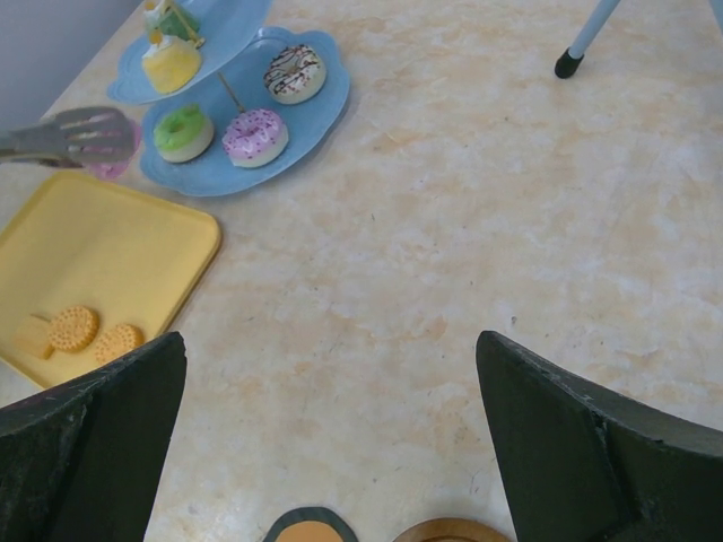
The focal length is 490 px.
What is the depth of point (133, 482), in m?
0.110
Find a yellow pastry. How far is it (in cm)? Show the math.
Pixel: (172, 57)
Edges: (160, 93), (179, 38)
Span in the image = √((179 - 160)² + (93 - 38)²) = 58 px
Physical span ≈ 5.2 cm
Distance = focal length · physical span / span in the image = 490 · 5.2 / 58 = 43.9 cm
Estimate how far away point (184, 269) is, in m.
0.481
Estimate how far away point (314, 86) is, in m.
0.525
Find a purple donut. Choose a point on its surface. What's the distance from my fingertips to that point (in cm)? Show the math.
Where the fingertips would meet: at (330, 342), depth ≈ 14.9 cm
Purple donut: at (252, 132), depth ≈ 50.4 cm
Forward = object depth - fingertip depth = 50.4 - 14.9 = 35.5 cm
Right of the fingertips ≈ -9.0 cm
Down from the fingertips ≈ -16.7 cm
Straight-line distance = √(forward² + right² + down²) = √(35.5² + (-9.0)² + (-16.7)²) = 40.3 cm
